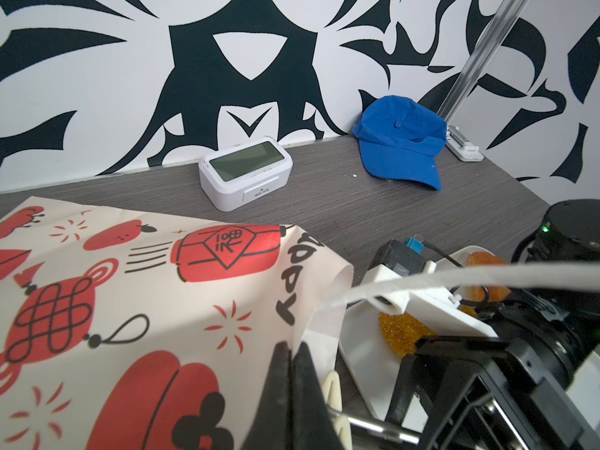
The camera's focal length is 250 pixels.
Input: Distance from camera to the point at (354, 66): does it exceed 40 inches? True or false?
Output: False.
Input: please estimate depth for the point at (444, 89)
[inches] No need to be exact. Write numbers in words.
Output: Twenty-seven inches.
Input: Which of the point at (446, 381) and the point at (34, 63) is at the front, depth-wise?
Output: The point at (446, 381).
